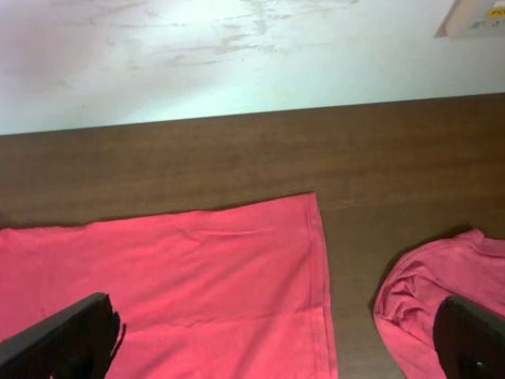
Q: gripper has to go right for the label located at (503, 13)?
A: Yes
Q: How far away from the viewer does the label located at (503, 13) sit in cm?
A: 33.0
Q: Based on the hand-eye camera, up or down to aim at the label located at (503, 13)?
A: up
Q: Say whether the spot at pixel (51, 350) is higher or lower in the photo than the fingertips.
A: Lower
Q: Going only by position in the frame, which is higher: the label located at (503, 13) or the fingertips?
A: The label located at (503, 13)
